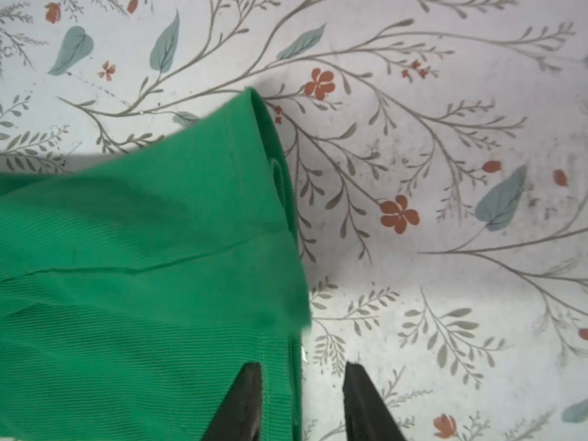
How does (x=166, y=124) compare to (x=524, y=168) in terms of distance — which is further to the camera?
(x=166, y=124)

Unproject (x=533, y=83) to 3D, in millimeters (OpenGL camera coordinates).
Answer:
(115, 62, -136)

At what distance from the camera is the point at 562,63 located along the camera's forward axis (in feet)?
0.438

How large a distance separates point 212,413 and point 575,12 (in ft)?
0.869

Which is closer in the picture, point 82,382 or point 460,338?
point 460,338

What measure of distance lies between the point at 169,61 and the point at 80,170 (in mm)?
81

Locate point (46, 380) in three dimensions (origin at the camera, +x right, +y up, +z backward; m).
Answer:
(-0.149, -0.090, -0.185)

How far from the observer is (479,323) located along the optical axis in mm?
146

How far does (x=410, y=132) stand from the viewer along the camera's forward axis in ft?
0.482

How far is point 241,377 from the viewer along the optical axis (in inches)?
3.40

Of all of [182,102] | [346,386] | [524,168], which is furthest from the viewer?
[182,102]

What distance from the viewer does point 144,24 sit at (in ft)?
0.552

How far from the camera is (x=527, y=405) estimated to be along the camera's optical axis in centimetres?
14.4

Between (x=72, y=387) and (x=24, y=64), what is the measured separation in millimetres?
185

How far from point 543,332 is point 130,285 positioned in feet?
0.702

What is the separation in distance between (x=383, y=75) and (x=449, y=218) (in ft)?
0.248

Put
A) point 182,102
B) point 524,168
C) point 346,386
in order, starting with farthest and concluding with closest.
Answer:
point 182,102 → point 524,168 → point 346,386

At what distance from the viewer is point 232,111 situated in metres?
0.155

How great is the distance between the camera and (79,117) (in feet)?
0.584

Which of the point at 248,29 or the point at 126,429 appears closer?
the point at 248,29

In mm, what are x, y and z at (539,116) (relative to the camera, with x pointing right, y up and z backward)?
(118, 47, -136)

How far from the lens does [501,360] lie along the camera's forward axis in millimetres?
145

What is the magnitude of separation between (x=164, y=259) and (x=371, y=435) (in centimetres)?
13.3
